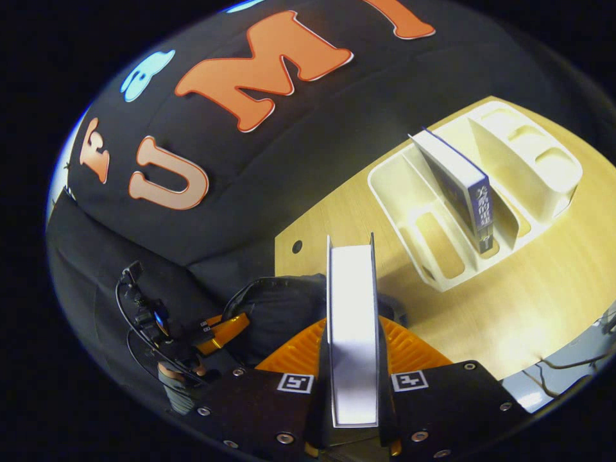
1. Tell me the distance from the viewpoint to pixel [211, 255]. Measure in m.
Pixel [211, 255] sits about 0.919 m away.
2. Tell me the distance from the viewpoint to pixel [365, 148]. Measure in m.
Pixel [365, 148] sits about 0.577 m away.
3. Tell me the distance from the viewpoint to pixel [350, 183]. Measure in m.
Pixel [350, 183] sits about 0.680 m away.
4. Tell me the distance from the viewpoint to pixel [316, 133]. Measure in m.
Pixel [316, 133] sits about 0.508 m away.
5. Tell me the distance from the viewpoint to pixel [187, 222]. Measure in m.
Pixel [187, 222] sits about 0.693 m away.
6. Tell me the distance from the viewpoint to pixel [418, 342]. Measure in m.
Pixel [418, 342] sits about 0.086 m away.
